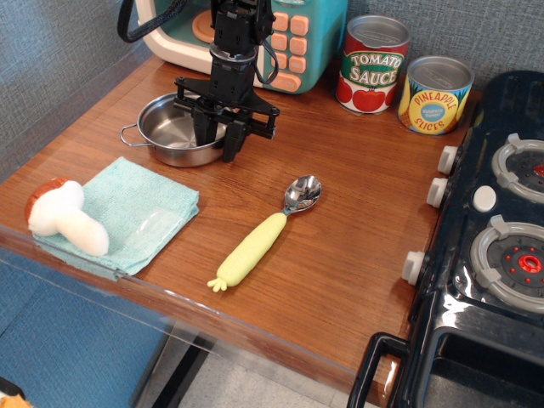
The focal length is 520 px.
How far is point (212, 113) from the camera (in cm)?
48.7
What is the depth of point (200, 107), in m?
0.479
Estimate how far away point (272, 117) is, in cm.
47.3
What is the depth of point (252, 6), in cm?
43.7
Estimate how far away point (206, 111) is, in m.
0.482
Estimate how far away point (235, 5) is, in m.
0.432
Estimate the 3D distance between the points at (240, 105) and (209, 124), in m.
0.052
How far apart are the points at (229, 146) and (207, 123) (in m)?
0.030
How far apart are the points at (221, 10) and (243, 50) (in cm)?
3.6
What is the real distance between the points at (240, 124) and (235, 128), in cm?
0.7
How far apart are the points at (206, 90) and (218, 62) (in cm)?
3.8
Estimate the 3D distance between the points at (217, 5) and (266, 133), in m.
0.120
